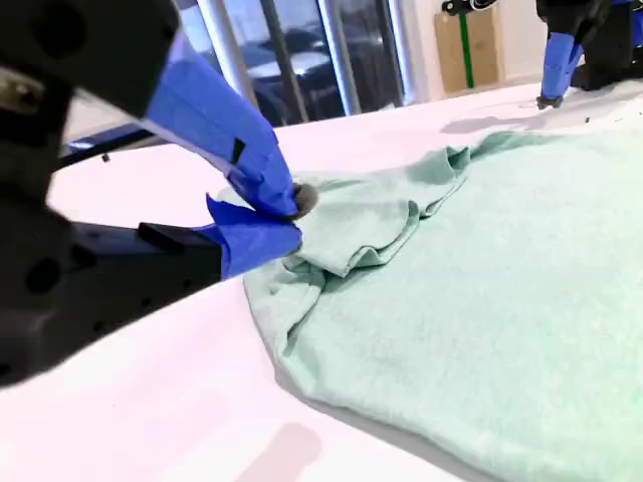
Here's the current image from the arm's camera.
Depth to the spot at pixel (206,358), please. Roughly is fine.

Around 9 cm.

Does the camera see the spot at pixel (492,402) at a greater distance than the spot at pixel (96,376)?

No.

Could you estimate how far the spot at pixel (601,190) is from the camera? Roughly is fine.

Around 9 cm.

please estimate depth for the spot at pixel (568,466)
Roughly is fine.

Around 5 cm.

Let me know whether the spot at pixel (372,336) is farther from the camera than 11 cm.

No.

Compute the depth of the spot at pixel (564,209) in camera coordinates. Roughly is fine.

Around 9 cm.

